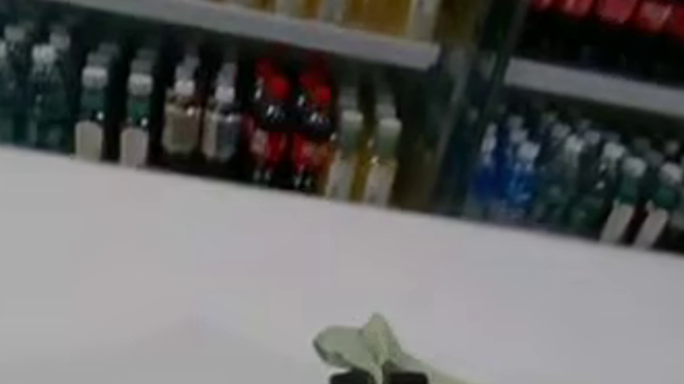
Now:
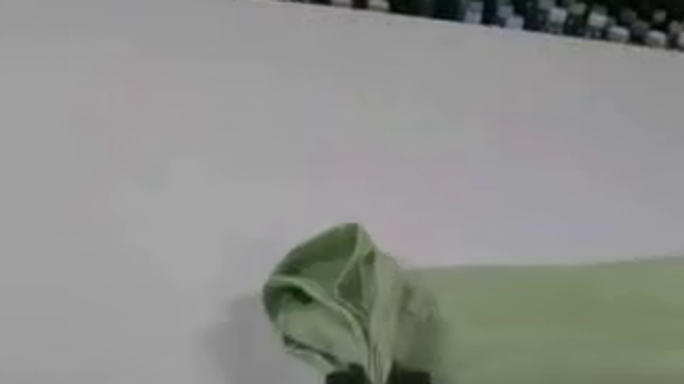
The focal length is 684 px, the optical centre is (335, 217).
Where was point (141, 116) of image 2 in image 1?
out of view
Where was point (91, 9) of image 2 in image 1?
[103, 219]
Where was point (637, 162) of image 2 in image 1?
out of view
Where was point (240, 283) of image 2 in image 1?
out of view
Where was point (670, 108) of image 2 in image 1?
out of view
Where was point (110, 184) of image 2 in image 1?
out of view
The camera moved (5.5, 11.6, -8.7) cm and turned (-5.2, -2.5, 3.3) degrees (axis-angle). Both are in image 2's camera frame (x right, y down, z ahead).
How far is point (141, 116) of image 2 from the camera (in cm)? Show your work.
In image 1: out of view, so can't triangulate
Estimated depth: about 36.2 cm
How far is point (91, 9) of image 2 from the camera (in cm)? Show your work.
In image 1: (103, 219)
Lens distortion: small
With the camera's turn undone = (103, 219) rotated by (5.2, 2.5, -3.3) degrees = (134, 170)
Disparity in y = 170 - 9 = 161 px
Pixels from centre = 170 - 217 = -47 px
Depth = (focal length * move down - pixels from centre * move ahead) / disparity = (684 * 11.6 - (-47) * (-8.7)) / 161 = (7934.4 - 408.9) / 161 = 7525.5 / 161 = 46.7 cm
